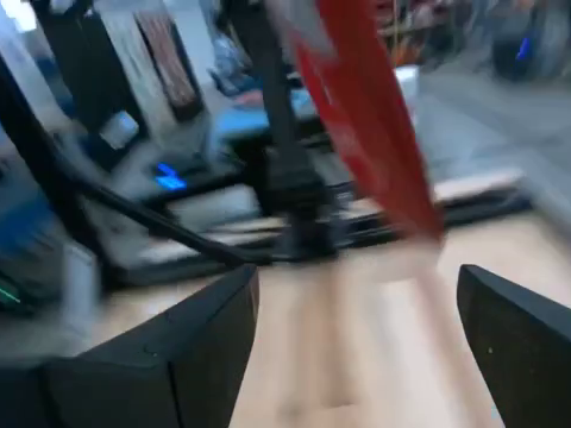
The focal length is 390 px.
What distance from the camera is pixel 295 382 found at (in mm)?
438

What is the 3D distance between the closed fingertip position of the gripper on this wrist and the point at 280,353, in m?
0.407

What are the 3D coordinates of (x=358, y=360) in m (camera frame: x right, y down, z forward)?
(0.085, 0.170, 0.440)

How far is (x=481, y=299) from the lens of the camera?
0.291 feet

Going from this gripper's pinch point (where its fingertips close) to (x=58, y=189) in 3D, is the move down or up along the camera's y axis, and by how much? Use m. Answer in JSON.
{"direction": "up", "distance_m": 0.055}

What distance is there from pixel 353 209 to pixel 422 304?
0.915 ft

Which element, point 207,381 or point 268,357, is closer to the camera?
point 207,381

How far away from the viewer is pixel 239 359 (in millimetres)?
91

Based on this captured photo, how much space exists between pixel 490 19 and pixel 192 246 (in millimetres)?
5635

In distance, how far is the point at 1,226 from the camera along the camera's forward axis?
2157 mm

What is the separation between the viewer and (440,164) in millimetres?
3249

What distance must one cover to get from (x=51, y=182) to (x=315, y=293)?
16.59 inches

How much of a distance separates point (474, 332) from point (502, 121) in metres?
4.380

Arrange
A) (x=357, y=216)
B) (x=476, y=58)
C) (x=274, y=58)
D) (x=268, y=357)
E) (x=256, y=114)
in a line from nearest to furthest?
(x=268, y=357), (x=274, y=58), (x=357, y=216), (x=256, y=114), (x=476, y=58)

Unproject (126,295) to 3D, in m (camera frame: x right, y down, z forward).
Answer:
(-0.270, 0.140, 0.694)

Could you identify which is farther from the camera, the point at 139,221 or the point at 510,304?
the point at 139,221

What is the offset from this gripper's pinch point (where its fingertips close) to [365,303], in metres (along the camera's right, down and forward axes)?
(0.089, 0.103, 0.412)

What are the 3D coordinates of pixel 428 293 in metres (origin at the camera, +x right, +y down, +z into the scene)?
(0.193, 0.106, 0.503)

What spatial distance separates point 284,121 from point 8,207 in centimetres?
212.8

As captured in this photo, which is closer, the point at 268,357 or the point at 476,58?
the point at 268,357

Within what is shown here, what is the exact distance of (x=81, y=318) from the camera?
0.621 meters

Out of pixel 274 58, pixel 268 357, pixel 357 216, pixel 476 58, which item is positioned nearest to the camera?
pixel 268 357

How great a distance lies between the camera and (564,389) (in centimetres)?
6.1

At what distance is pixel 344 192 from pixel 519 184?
327 millimetres

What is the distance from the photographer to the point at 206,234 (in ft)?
2.650

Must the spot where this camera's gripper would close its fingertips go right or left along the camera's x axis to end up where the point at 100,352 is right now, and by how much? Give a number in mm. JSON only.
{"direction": "left", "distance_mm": 51}

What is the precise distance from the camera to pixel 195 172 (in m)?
0.969
